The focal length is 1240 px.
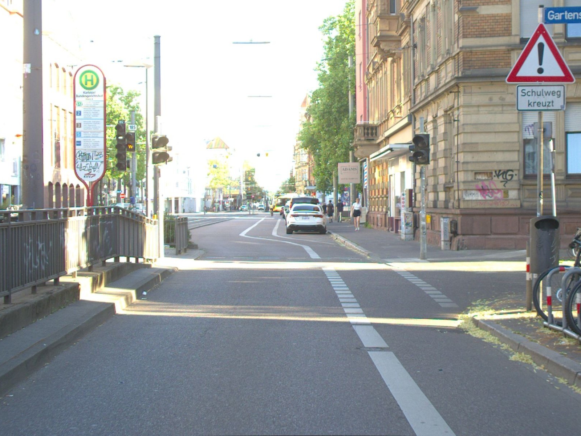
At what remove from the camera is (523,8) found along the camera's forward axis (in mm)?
33725

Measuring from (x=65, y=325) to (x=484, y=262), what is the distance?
55.8 ft

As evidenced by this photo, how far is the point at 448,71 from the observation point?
3917cm

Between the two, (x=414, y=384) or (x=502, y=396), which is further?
(x=414, y=384)

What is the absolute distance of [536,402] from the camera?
966 cm

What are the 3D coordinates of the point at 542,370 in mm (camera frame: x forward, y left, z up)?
(11581, -2346, -1411)

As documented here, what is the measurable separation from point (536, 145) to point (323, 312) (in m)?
18.5

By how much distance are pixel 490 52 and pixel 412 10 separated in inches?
603

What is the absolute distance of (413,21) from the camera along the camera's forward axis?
156 ft

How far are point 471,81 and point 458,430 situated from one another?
26.3m

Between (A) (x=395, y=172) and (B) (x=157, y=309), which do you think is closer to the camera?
(B) (x=157, y=309)

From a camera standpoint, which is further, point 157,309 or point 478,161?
point 478,161

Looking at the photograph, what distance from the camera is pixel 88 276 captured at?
17.5 metres

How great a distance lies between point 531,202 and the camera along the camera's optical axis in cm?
3375

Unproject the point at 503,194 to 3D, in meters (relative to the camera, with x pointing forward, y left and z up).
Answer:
(33.97, -5.81, 0.64)

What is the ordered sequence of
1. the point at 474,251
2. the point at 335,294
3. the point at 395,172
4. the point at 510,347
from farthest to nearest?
the point at 395,172 > the point at 474,251 > the point at 335,294 > the point at 510,347

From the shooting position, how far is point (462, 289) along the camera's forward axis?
21.0m

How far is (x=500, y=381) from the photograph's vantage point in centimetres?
1065

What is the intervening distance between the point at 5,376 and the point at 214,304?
8313mm

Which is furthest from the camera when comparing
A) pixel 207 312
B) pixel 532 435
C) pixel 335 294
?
pixel 335 294

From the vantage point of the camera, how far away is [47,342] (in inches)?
468

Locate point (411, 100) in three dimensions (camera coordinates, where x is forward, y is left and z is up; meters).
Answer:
(51.17, -4.99, 4.79)

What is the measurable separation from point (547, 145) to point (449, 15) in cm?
694
